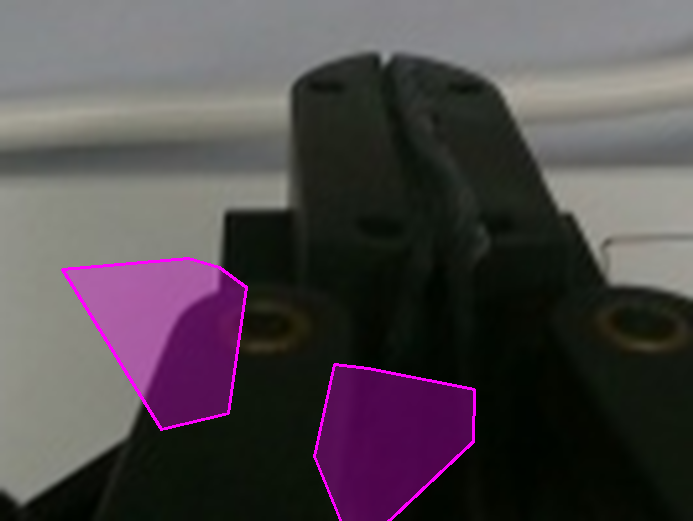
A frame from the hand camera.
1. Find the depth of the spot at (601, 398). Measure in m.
0.069
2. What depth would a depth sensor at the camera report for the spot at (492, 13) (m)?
0.171
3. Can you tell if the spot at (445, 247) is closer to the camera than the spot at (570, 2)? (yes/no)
yes
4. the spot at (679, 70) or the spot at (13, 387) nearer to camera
spot at (13, 387)
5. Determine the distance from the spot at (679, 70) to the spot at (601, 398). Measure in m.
0.092
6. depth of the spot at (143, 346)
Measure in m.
0.130
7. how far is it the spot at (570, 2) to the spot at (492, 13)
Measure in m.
0.013
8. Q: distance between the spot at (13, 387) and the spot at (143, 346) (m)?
0.015
